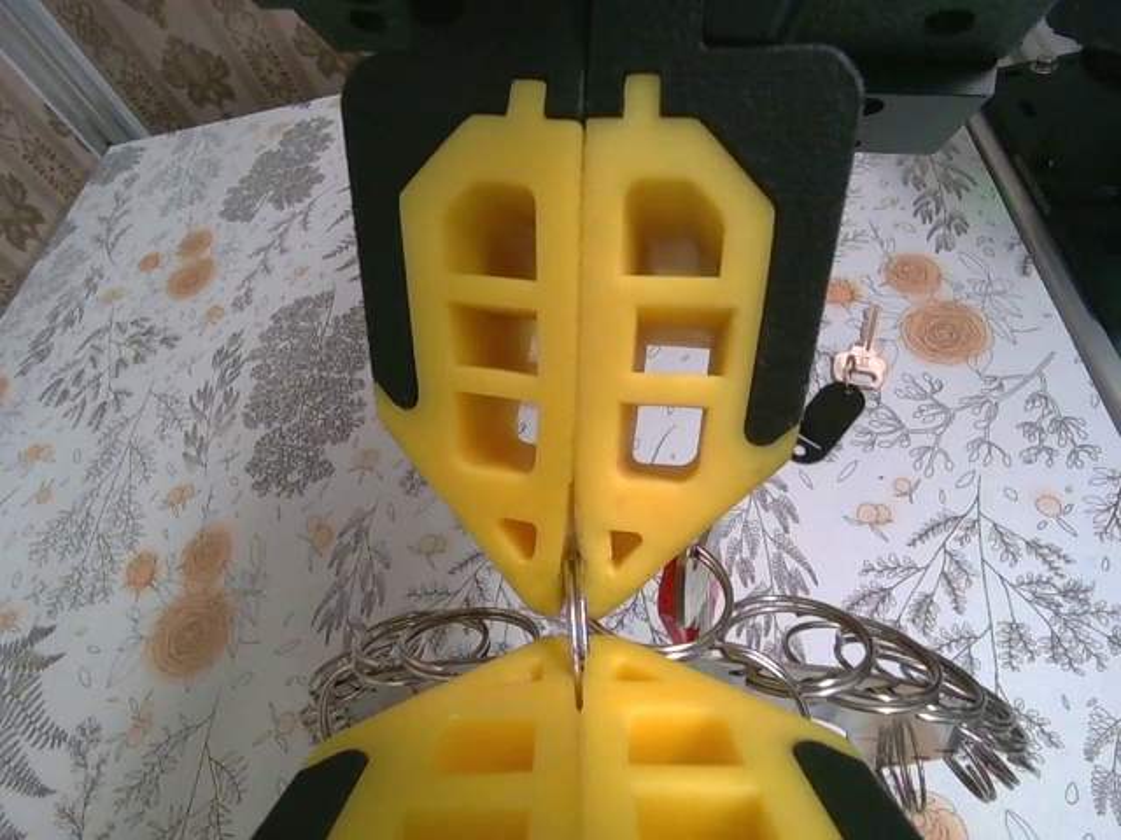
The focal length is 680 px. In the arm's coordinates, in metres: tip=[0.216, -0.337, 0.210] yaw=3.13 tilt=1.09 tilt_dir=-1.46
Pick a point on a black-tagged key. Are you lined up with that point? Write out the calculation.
Black-tagged key: at (834, 406)
Spot straight below the gripper: (710, 816)
Offset right in the image: about 0.080 m
Offset up in the image: about 0.166 m
Image right, in the arm's axes = (cos(yaw), sin(yaw)) = (cos(3.13), sin(3.13)) = (-1.000, 0.012)
Image up, in the arm's axes = (-sin(yaw), cos(yaw)) = (-0.012, -1.000)
Move = offset right * image right + offset up * image up = 0.080 * (-1.000, 0.012) + 0.166 * (-0.012, -1.000) = (-0.082, -0.165) m
New position = tip + move = (0.216, -0.337) + (-0.082, -0.165) = (0.134, -0.502) m
Length of the move = sqrt((-0.082)^2 + (-0.165)^2) = 0.184 m
Lined up (within 0.02 m)? 0.184 >= 0.02, so no
